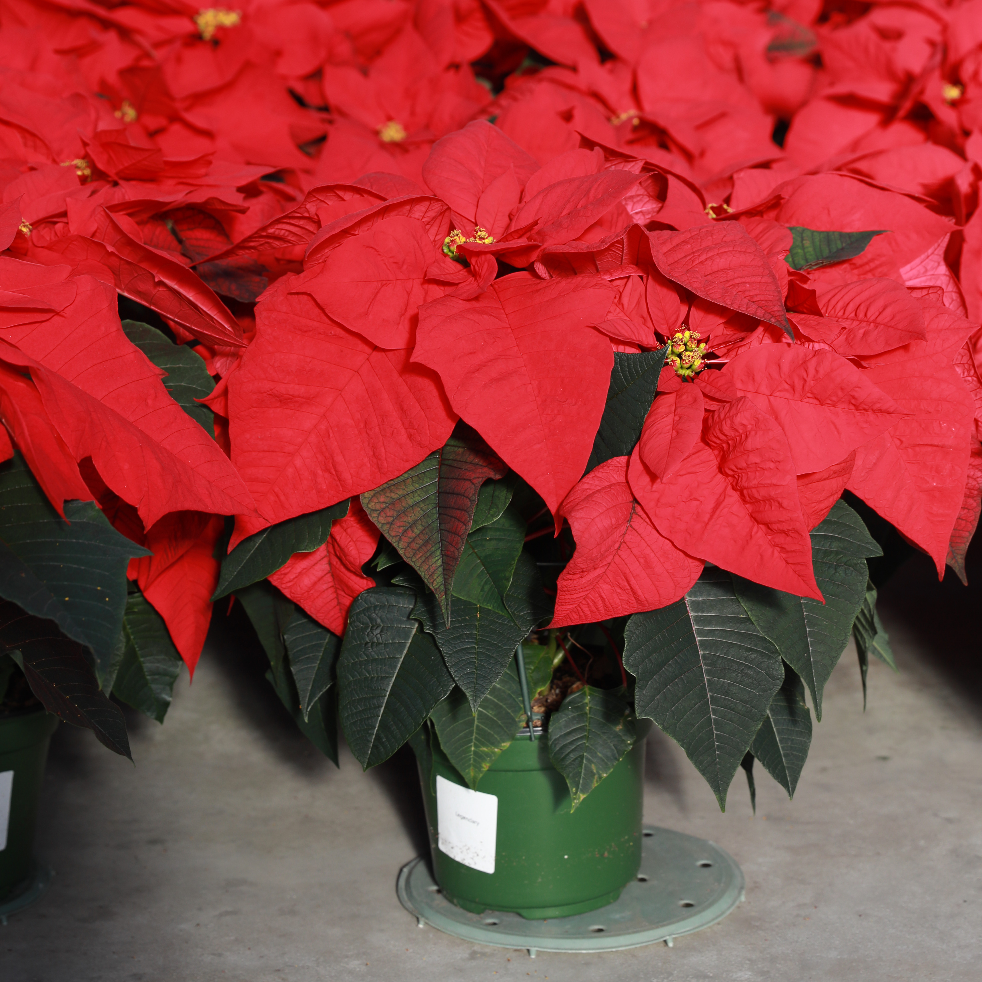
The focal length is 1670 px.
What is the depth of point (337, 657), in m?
1.156
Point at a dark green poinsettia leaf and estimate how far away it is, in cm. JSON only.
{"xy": [704, 674], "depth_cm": 106.2}
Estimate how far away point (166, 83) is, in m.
1.363
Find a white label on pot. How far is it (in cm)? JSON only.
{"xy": [466, 825], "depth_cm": 122.1}
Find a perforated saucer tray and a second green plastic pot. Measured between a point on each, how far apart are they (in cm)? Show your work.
Perforated saucer tray: pixel (626, 922), depth ≈ 123.3 cm
Second green plastic pot: pixel (544, 835), depth ≈ 121.4 cm
Offset in the image plane ≈ 9.2 cm
Depth offset = 123.3 - 121.4 = 1.9 cm
Distance = √(offset in the image plane² + depth offset²) = √(9.2² + 1.9²) = 9.4 cm
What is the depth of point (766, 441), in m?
0.972
